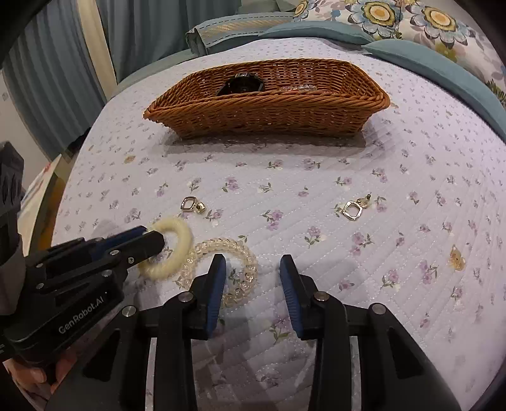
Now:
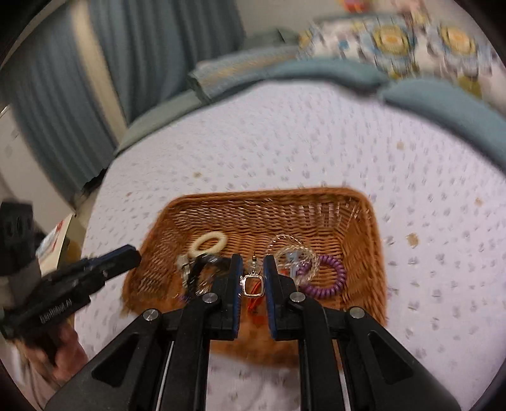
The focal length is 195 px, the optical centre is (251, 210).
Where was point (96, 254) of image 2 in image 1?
[97, 145]
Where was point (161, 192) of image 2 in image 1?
hidden
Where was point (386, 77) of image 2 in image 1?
[371, 38]
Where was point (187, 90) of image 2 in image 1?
[181, 50]
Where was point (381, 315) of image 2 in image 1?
[381, 87]
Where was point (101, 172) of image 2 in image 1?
[87, 133]
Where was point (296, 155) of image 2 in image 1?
hidden
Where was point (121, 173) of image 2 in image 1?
[122, 101]
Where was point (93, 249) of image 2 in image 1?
[93, 145]
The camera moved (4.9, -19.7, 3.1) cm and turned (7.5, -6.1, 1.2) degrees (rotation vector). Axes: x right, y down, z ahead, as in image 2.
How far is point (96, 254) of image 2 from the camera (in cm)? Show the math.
In image 1: (97, 145)
Lens distortion: too large to triangulate
Estimated depth ~ 33.7 cm
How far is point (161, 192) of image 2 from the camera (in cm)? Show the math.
In image 1: hidden, so can't triangulate
Estimated depth ~ 42.8 cm
